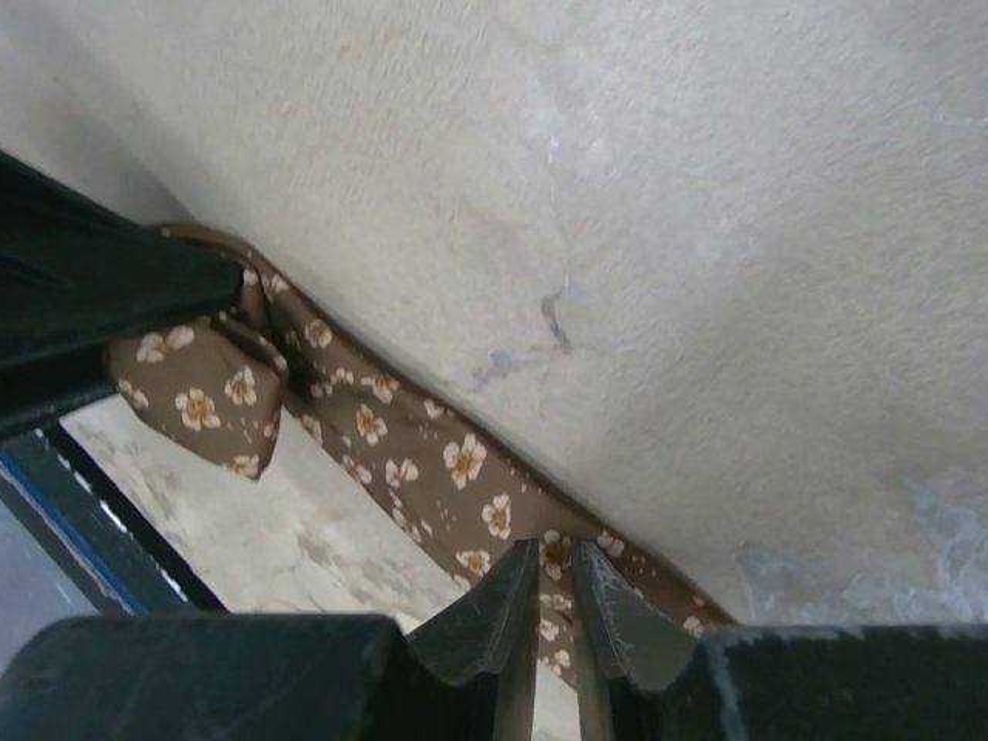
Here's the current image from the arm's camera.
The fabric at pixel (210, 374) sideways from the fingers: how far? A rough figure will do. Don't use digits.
eight centimetres to the left
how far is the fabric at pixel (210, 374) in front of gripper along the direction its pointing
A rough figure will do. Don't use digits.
four centimetres
